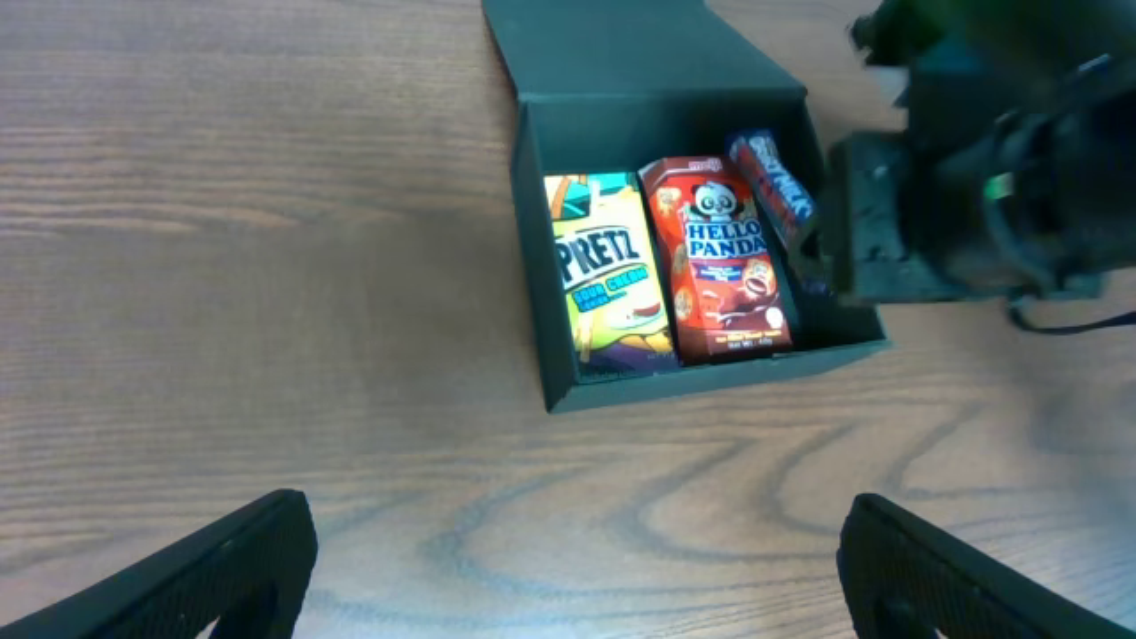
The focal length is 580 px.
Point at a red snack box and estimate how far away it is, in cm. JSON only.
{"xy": [732, 325], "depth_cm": 36.2}
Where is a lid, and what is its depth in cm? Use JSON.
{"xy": [586, 47], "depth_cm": 41.2}
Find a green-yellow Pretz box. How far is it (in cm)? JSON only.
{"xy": [606, 256], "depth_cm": 37.7}
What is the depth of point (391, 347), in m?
0.366
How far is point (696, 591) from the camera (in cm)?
35.1
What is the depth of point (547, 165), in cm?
40.8
